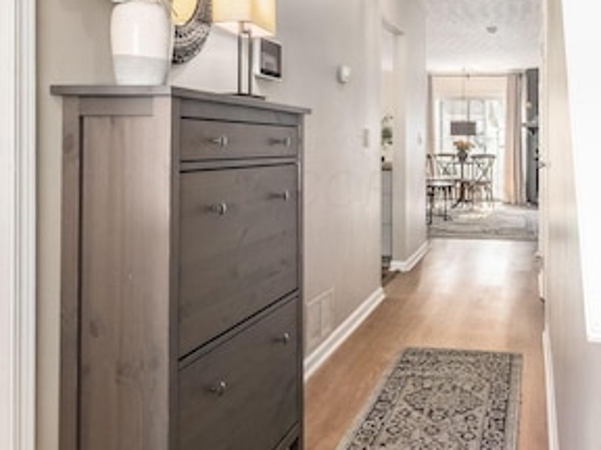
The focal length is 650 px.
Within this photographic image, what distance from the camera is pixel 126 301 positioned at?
157cm

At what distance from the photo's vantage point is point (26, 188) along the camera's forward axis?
1.50 meters

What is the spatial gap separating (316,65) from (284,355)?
1810mm

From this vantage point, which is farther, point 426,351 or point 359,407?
point 426,351

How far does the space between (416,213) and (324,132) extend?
3.15 metres

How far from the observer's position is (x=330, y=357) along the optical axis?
3597 millimetres

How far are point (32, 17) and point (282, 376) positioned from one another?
4.32 ft

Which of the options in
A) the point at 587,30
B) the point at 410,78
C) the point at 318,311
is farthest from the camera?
the point at 410,78

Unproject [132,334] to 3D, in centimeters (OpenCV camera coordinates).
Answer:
(-38, 25, 157)

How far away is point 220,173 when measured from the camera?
1743mm

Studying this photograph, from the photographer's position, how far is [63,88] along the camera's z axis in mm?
1552

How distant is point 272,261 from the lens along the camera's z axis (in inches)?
82.9

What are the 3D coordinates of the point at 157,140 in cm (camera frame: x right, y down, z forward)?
(-31, -20, 150)

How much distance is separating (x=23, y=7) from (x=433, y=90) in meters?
12.8

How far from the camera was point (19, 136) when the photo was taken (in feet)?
4.87

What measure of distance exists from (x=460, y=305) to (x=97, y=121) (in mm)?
3583

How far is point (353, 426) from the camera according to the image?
2.68 meters

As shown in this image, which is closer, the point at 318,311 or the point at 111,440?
the point at 111,440

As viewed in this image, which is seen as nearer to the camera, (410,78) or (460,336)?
(460,336)

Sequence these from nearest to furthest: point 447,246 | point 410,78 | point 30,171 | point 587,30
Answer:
point 587,30, point 30,171, point 410,78, point 447,246

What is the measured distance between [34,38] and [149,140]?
0.33 meters

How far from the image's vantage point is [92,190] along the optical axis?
1.58 m

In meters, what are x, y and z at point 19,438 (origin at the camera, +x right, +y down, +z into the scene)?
(-0.60, 0.46, 1.52)
